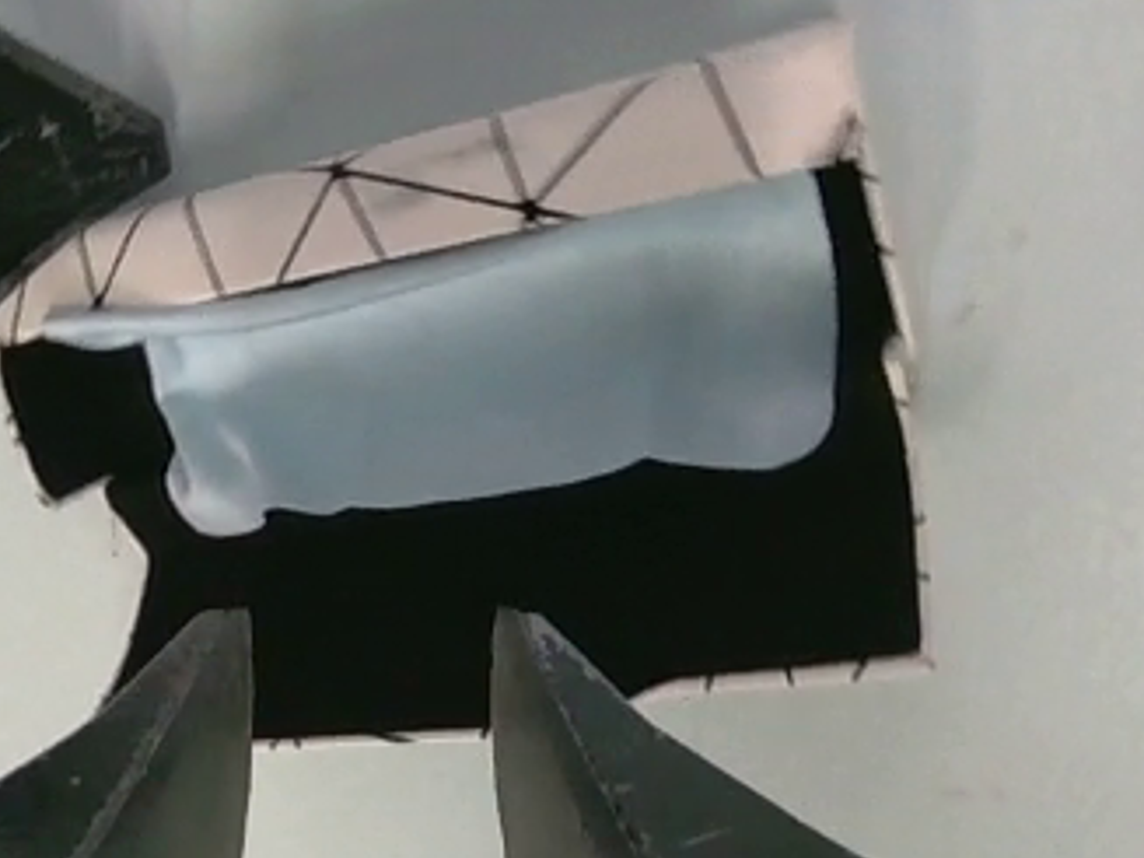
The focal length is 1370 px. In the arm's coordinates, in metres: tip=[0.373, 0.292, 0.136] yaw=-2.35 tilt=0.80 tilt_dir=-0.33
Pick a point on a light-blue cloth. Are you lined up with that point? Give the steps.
Light-blue cloth: pixel (509, 351)
Going straight down, the gripper lands at: (612, 476)
Gap right in the picture ≈ -0.018 m
Gap up in the picture ≈ 0.023 m
Picture right, in the arm's axes = (cos(yaw), sin(yaw)) = (cos(-2.35), sin(-2.35)) = (-0.703, -0.711)
Picture up, in the arm's axes = (-sin(yaw), cos(yaw)) = (0.711, -0.703)
Move = gap right · picture right + gap up · picture up = -0.018 · (-0.703, -0.711) + 0.023 · (0.711, -0.703) = (0.029, -0.003) m
Target = tip + move = (0.373, 0.292) + (0.029, -0.003) = (0.402, 0.289) m
Length of the move = √(0.029² + (-0.003)²) = 0.029 m
Lined up (within 0.02 m)? 0.029 ≥ 0.02, so no
